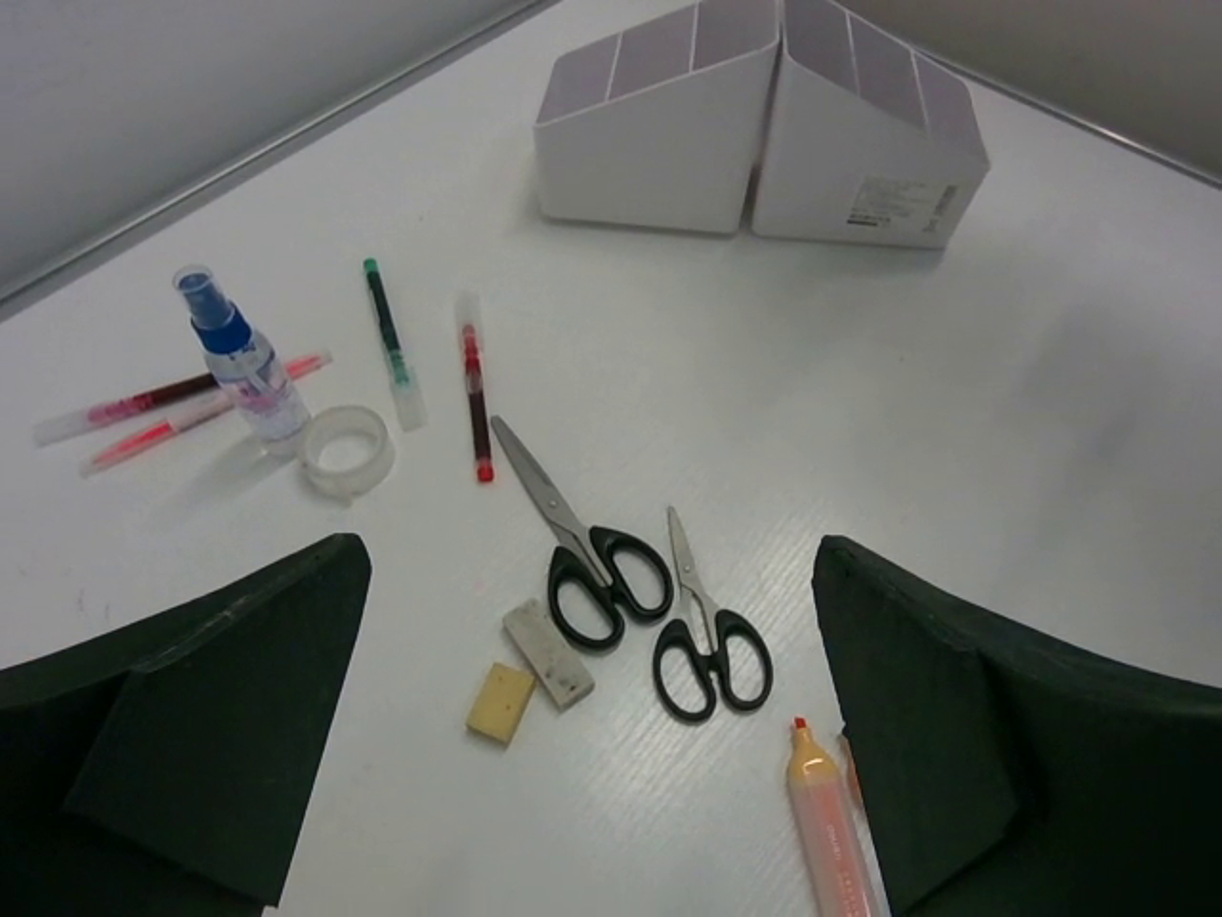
### Ignore everything else; how wide is the beige eraser at pixel <499, 707> (m)?
0.023

### Which sits further from the lens, the orange highlighter at pixel <816, 788> or the red pen at pixel <468, 304>?
red pen

### Looking at this photo, what's the depth of the beige eraser at pixel <499, 707> (m)?
0.349

